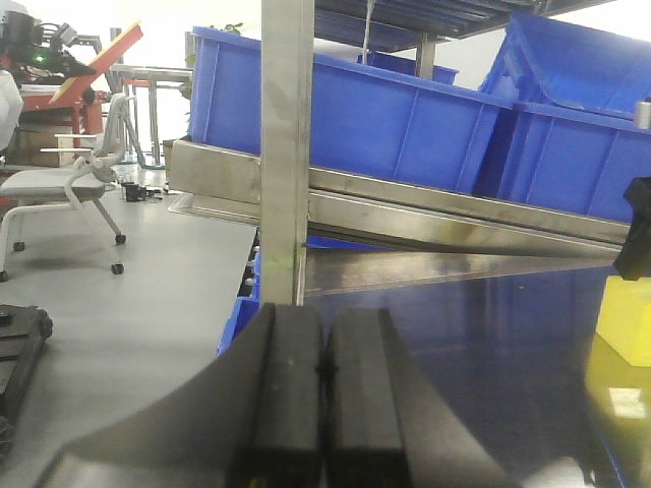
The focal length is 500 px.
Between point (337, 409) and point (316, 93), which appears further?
point (316, 93)

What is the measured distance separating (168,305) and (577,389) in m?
1.982

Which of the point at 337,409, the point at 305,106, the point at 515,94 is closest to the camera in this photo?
the point at 337,409

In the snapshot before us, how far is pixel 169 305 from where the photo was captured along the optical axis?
7.120 ft

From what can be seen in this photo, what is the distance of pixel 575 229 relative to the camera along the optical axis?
73.8 centimetres

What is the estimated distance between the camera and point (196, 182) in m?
0.697

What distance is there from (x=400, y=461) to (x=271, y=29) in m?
0.592

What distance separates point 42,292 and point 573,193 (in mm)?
2199

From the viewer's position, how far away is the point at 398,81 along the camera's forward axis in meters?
0.720

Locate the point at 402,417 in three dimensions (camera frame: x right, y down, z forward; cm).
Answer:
(1.3, 3.0, 7.7)

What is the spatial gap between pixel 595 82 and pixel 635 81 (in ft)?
0.273

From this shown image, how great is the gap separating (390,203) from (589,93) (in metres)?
0.583

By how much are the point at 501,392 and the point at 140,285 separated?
2202 millimetres

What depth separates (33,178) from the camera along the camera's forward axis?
7.468ft

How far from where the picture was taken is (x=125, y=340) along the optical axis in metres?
1.887

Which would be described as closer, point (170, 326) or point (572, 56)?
point (572, 56)

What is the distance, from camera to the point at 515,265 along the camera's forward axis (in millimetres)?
657

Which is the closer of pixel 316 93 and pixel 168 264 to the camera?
pixel 316 93

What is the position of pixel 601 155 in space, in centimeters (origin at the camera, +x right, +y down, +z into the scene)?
(42.1, -9.7, 74.4)

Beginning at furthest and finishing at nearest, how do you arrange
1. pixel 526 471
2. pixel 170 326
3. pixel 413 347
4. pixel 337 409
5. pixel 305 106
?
pixel 170 326 → pixel 305 106 → pixel 413 347 → pixel 526 471 → pixel 337 409

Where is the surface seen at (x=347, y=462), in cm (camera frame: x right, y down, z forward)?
(0.5, 3.4, 7.2)

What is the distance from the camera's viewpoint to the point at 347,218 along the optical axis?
0.678 meters

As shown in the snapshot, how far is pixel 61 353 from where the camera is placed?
1.782m
